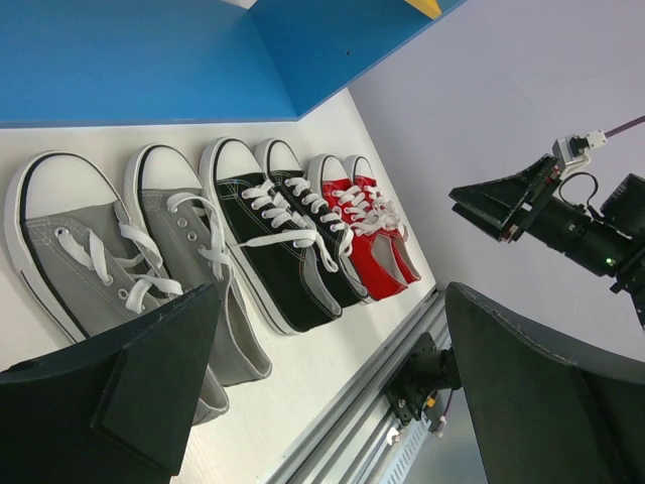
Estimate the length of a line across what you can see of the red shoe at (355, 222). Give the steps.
Physical span: about 24.6 cm
Endpoints: (319, 155), (394, 294)
Span in pixels = sqrt((394 - 319)^2 + (294 - 155)^2) = 158 px
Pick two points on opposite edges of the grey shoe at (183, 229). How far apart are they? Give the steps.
Physical span: about 24.4 cm
Endpoints: (141, 149), (261, 379)
Span in pixels = sqrt((261 - 141)^2 + (379 - 149)^2) = 259 px
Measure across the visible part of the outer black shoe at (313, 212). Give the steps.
Physical span: about 24.8 cm
Endpoints: (273, 139), (362, 300)
Span in pixels = sqrt((362 - 273)^2 + (300 - 139)^2) = 184 px
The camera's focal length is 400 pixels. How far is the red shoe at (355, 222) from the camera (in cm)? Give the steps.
Depth = focal length * physical span / span in pixels = 400 * 24.6 / 158 = 62.3 cm
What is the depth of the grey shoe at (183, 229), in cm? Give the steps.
Depth = focal length * physical span / span in pixels = 400 * 24.4 / 259 = 37.7 cm
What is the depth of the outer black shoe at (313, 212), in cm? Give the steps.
Depth = focal length * physical span / span in pixels = 400 * 24.8 / 184 = 53.9 cm
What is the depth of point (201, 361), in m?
0.133
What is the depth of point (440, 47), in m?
0.803
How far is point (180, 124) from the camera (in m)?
0.470
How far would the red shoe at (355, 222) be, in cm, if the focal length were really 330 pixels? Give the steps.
Depth = focal length * physical span / span in pixels = 330 * 24.6 / 158 = 51.4 cm
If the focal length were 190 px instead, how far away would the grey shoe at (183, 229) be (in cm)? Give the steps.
Depth = focal length * physical span / span in pixels = 190 * 24.4 / 259 = 17.9 cm
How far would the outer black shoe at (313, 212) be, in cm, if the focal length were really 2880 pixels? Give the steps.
Depth = focal length * physical span / span in pixels = 2880 * 24.8 / 184 = 388.2 cm
